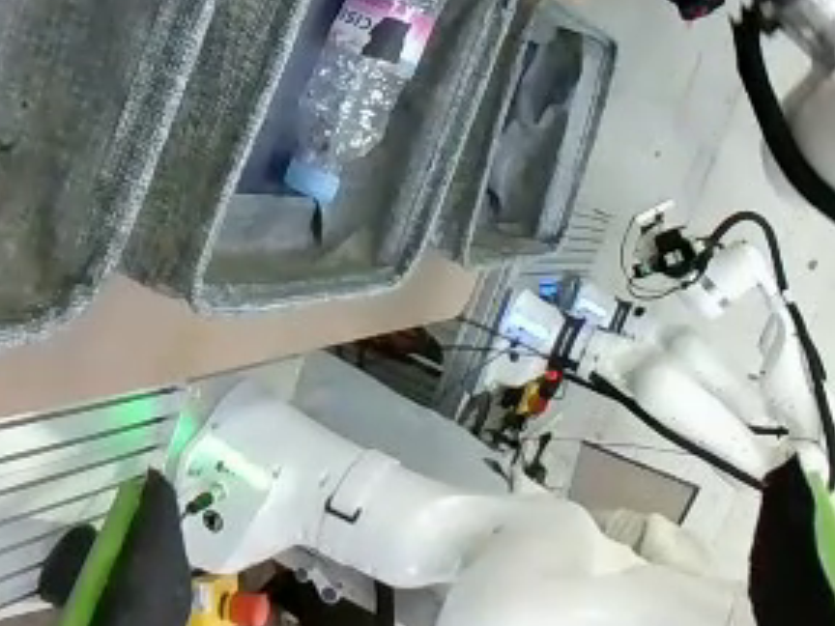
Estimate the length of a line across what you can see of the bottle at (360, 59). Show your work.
Actual size ≈ 5.0 cm
Edges: (327, 44), (406, 80)
Size in pixels = √((406 - 327)² + (80 - 44)²) = 87 px
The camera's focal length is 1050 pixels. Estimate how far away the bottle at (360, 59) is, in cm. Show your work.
Distance = focal length × actual size / size in pixels = 1050 × 5.0 / 87 = 60.3 cm
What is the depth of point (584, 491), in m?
2.842
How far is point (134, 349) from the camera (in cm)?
55.8
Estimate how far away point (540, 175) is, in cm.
100.1
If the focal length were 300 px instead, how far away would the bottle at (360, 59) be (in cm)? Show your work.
Distance = focal length × actual size / size in pixels = 300 × 5.0 / 87 = 17.2 cm
